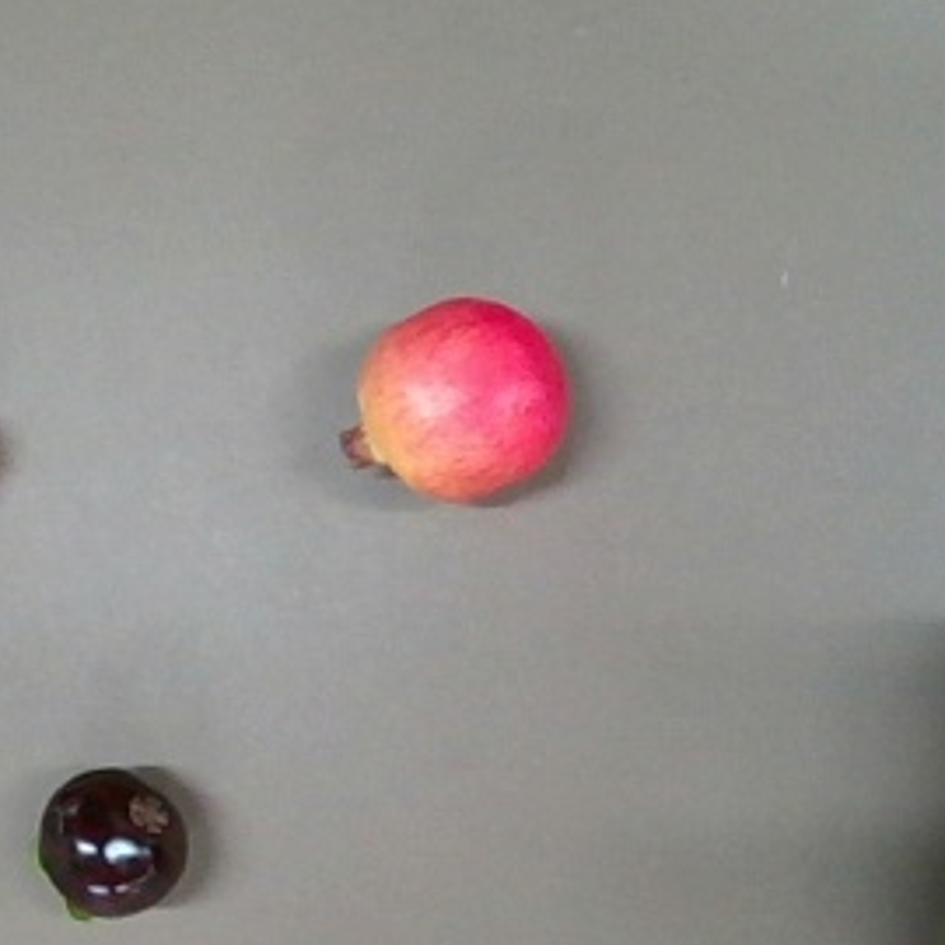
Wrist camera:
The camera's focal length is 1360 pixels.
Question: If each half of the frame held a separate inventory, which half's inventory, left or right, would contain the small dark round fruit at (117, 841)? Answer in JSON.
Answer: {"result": "left"}

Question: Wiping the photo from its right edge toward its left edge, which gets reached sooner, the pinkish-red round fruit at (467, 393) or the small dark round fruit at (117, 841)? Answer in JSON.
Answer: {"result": "the pinkish-red round fruit"}

